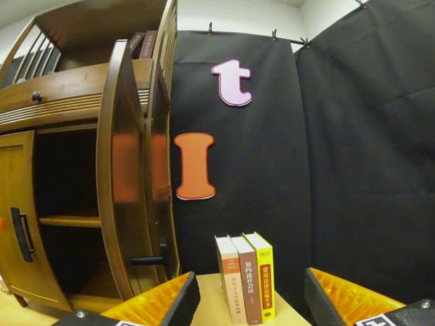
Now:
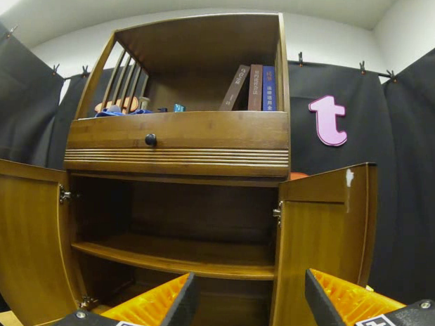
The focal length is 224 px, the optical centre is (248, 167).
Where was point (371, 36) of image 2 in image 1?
[297, 12]
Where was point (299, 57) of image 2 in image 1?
[209, 27]
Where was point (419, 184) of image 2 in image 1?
[331, 141]
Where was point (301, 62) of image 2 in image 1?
[210, 31]
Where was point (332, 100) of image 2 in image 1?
[237, 64]
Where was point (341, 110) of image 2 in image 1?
[246, 73]
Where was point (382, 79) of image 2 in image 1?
[295, 46]
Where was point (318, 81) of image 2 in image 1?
[225, 48]
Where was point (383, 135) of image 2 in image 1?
[291, 96]
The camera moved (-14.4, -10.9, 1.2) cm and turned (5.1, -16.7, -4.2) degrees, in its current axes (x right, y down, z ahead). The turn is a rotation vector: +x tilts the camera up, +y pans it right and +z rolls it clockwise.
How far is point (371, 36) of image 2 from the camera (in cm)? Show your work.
Same point in image 1: (297, 12)
Lens distortion: too large to triangulate
Estimated depth ≈ 198.4 cm
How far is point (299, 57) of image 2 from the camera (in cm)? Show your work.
Same point in image 1: (209, 27)
Lens distortion: too large to triangulate
Estimated depth ≈ 117.3 cm
